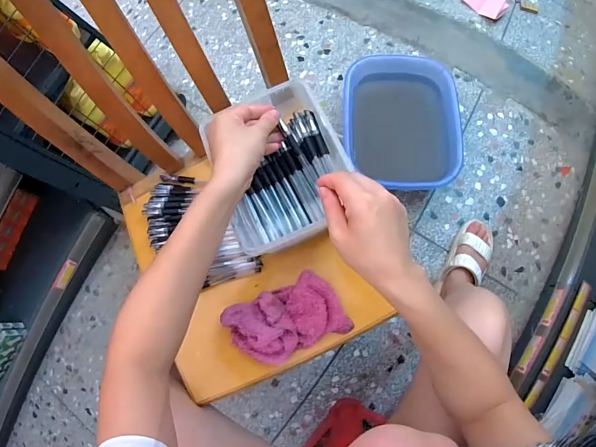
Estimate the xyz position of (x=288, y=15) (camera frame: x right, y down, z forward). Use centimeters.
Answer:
(-2.7, -65.3, 105.1)

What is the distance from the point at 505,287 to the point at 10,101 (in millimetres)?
1050

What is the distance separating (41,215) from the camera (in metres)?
0.882

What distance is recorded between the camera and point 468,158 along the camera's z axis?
910 mm

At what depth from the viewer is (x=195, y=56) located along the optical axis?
39.6cm

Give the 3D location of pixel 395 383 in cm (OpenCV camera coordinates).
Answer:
(23.7, 39.4, 83.7)

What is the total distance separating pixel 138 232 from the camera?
1.795ft

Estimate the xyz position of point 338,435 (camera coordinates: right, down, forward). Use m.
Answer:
(0.080, 0.425, 0.659)

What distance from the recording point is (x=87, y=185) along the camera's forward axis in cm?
72.3

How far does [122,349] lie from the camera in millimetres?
314

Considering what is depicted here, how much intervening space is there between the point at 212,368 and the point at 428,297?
0.329 metres

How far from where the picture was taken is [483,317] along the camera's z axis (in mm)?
412

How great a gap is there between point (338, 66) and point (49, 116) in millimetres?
806

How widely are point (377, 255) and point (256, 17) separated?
32.1 centimetres

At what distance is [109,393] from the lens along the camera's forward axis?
0.943ft

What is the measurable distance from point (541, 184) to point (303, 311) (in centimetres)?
79.4

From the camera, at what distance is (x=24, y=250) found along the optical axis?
0.864 m
